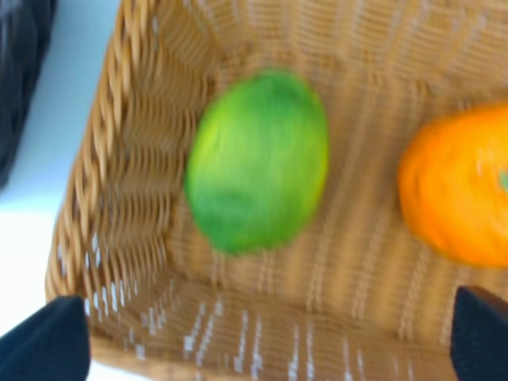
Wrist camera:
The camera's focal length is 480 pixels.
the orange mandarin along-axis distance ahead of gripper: 7.9 centimeters.
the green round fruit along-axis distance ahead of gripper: 8.4 centimeters.
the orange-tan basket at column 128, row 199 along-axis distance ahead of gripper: 9.3 centimeters.
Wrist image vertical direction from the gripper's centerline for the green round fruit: Up.
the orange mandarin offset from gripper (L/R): Right by 7.8 centimeters.
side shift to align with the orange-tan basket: Left by 5.8 centimeters.
